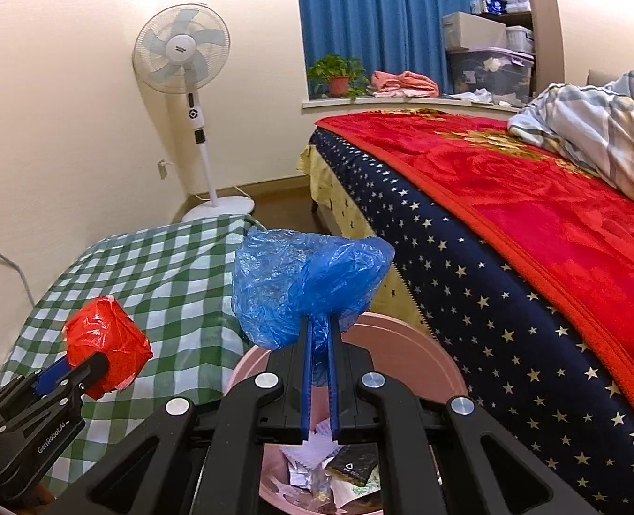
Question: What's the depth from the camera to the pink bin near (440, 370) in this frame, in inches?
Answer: Roughly 11.1 in from the viewpoint.

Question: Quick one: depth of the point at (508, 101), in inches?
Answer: Approximately 60.9 in.

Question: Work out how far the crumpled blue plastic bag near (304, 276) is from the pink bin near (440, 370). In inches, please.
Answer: It's about 9.7 in.

